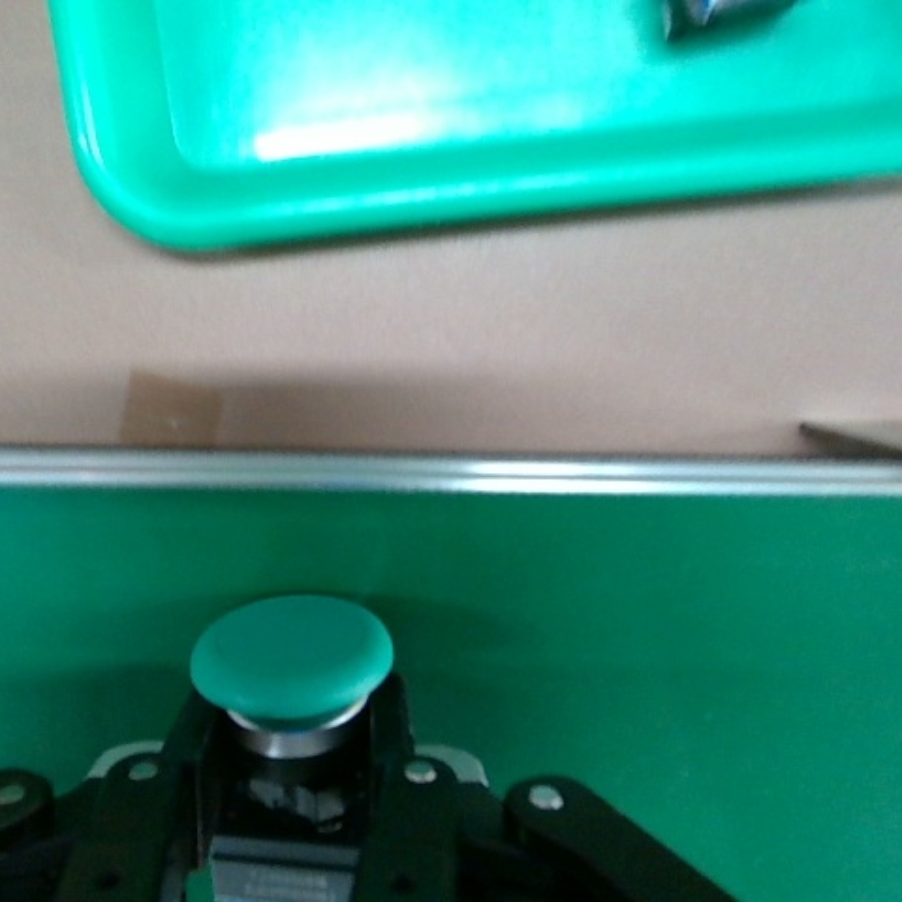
Q: Gust hitting the green button near (292, 658) on its centre-facing side: would it move right or left in the photo?
A: Left.
Q: Suppose a toy car drives from the green button near (292, 658) straight to the photo's left side. Does it have to cross the middle of the photo?
A: No.
